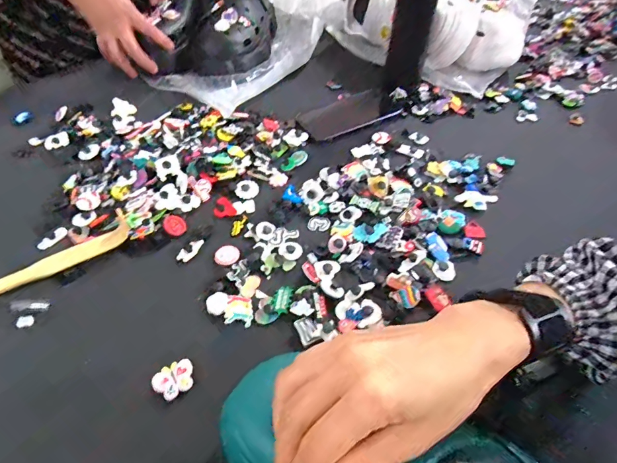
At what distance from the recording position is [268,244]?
0.46 metres

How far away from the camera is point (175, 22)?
689mm

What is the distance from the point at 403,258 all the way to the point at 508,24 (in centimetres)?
52.7

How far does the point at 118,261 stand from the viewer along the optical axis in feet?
1.43

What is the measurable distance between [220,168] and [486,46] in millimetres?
508

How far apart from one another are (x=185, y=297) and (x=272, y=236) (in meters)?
0.12

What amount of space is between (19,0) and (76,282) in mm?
590

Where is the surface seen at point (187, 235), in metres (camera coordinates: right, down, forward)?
(-0.143, 0.005, 0.471)

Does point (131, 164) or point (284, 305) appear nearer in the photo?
point (284, 305)

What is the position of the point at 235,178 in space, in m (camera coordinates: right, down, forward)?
(-0.098, -0.071, 0.533)

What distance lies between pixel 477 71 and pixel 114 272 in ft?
2.15

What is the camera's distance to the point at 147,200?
49.4 centimetres

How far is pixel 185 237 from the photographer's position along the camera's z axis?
1.537ft

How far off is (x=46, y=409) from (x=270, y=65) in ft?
1.94

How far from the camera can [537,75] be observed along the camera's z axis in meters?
0.73

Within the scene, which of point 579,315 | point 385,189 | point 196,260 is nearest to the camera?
point 579,315

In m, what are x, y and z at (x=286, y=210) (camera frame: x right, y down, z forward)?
(-0.027, -0.026, 0.500)

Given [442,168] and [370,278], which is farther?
[442,168]

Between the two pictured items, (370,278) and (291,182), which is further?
(291,182)

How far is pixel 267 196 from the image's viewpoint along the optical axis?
0.52m

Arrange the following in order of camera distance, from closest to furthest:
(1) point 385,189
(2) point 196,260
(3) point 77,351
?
(3) point 77,351, (2) point 196,260, (1) point 385,189

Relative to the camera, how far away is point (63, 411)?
1.122 ft

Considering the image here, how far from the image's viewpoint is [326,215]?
0.49m
